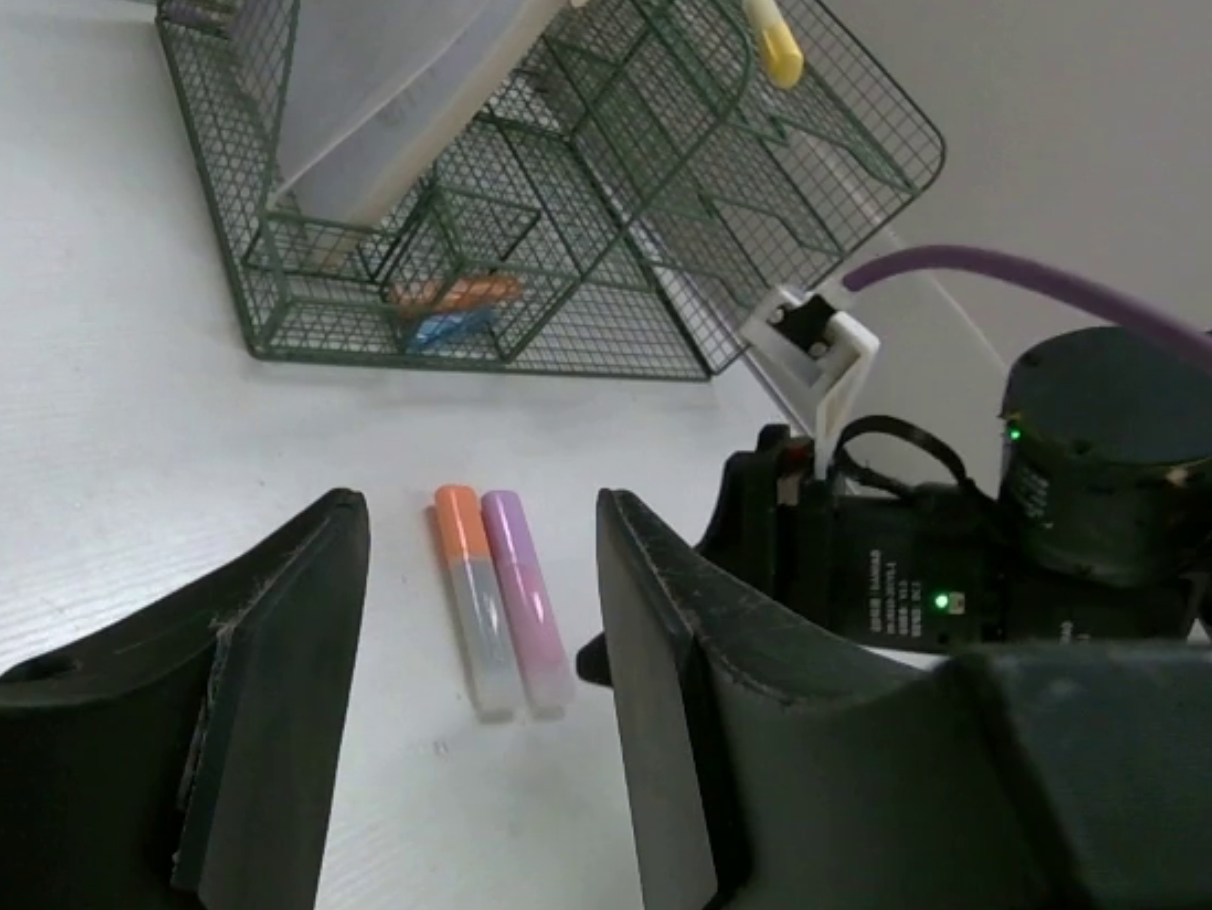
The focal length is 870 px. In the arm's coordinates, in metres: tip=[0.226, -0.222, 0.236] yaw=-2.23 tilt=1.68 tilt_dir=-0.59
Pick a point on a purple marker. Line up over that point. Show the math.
Purple marker: at (544, 663)
Where the gripper would land: (137, 891)
Gap right in the image ≈ 0.157 m
Gap up in the image ≈ 0.124 m
Image right, in the arm's axes = (cos(yaw), sin(yaw)) = (cos(-2.23), sin(-2.23)) = (-0.612, -0.790)
Image up, in the arm's axes = (-sin(yaw), cos(yaw)) = (0.790, -0.612)
Move = gap right × image right + gap up × image up = 0.157 × (-0.612, -0.790) + 0.124 × (0.790, -0.612) = (0.002, -0.200) m
New position = tip + move = (0.226, -0.222) + (0.002, -0.200) = (0.228, -0.422) m
Distance to move = √(0.002² + (-0.200)²) = 0.200 m
Already lined up (within 0.02 m)? 0.200 ≥ 0.02, so no
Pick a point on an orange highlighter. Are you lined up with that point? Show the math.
Orange highlighter: at (491, 657)
Where the gripper would land: (137, 891)
Gap right in the image ≈ 0.129 m
Gap up in the image ≈ 0.121 m
Image right, in the arm's axes = (cos(yaw), sin(yaw)) = (cos(-2.23), sin(-2.23)) = (-0.612, -0.790)
Image up, in the arm's axes = (-sin(yaw), cos(yaw)) = (0.790, -0.612)
Move = gap right × image right + gap up × image up = 0.129 × (-0.612, -0.790) + 0.121 × (0.790, -0.612) = (0.017, -0.176) m
New position = tip + move = (0.226, -0.222) + (0.017, -0.176) = (0.243, -0.398) m
Distance to move = √(0.017² + (-0.176)²) = 0.177 m
Lined up (within 0.02 m)? 0.177 ≥ 0.02, so no
